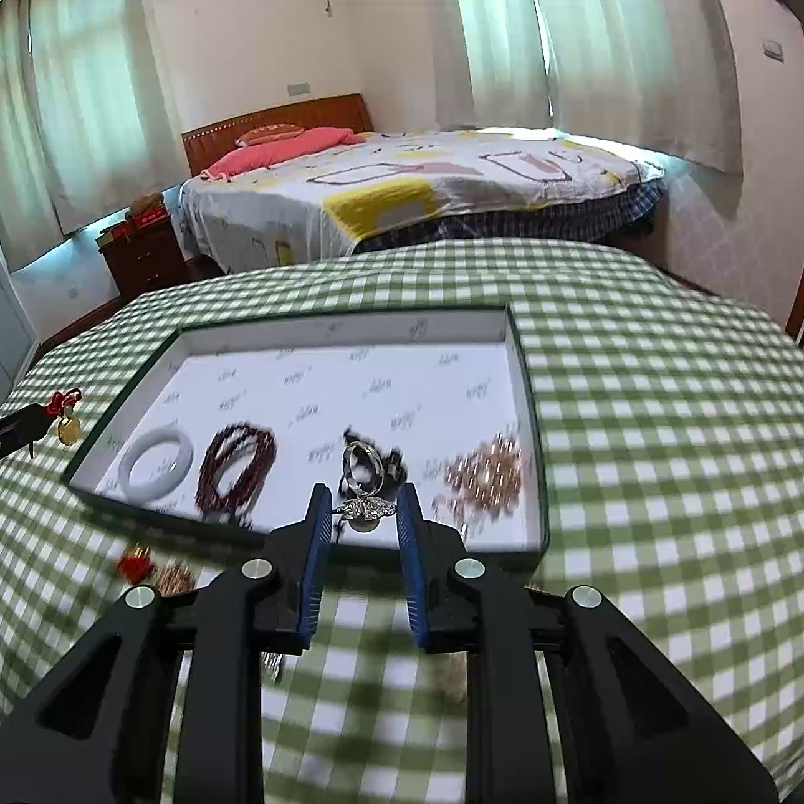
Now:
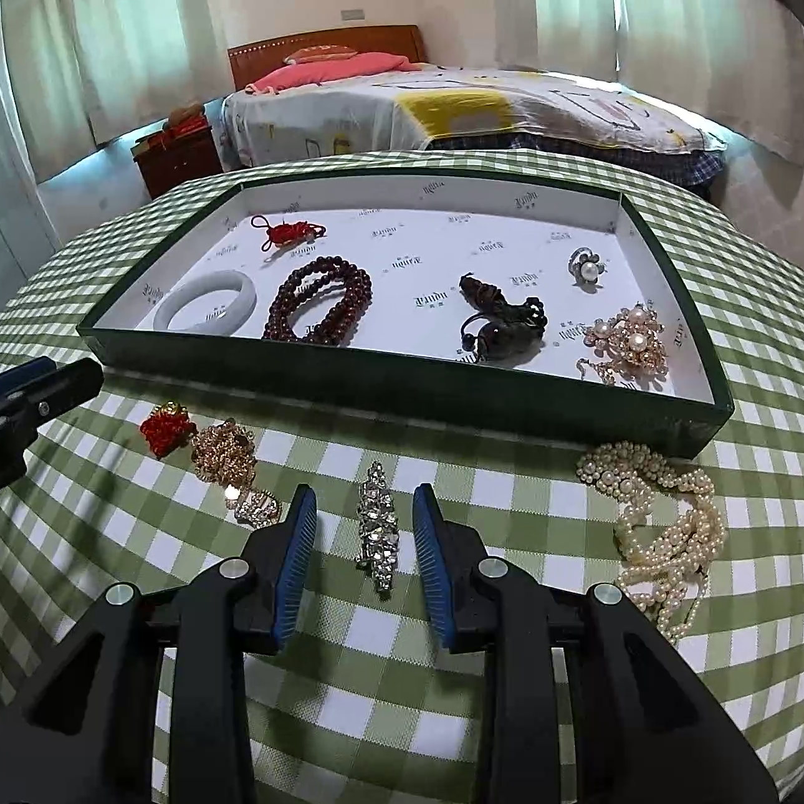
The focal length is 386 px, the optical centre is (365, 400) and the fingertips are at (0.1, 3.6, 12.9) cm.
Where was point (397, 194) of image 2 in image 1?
[307, 335]
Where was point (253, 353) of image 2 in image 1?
[188, 518]
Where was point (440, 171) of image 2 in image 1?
[342, 311]
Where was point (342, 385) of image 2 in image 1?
[247, 544]
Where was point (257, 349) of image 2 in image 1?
[186, 518]
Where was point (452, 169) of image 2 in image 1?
[351, 309]
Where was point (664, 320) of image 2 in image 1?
[522, 444]
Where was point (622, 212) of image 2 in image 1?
[507, 324]
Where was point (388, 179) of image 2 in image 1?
[299, 323]
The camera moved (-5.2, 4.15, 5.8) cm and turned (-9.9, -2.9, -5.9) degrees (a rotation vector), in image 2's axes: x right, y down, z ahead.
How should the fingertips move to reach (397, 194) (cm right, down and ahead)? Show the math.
Same point in image 1: (307, 335)
Lens distortion: too large to triangulate
Depth by eye: about 27.4 cm
Right of the camera: about 2.6 cm
Down from the camera: about -16.3 cm
Offset = (right, down, depth) - fingertips = (2.6, -16.3, 27.4) - (0.1, 3.6, 12.9) = (2.5, -19.9, 14.5) cm
Is that point where the fingertips would close? no
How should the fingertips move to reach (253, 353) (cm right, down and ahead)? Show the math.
Same point in image 1: (188, 518)
Lens distortion: too large to triangulate
Depth by eye: about 14.6 cm
Right of the camera: about -4.4 cm
Down from the camera: about -1.9 cm
Offset = (right, down, depth) - fingertips = (-4.4, -1.9, 14.6) - (0.1, 3.6, 12.9) = (-4.5, -5.5, 1.7) cm
Is that point where the fingertips would close? no
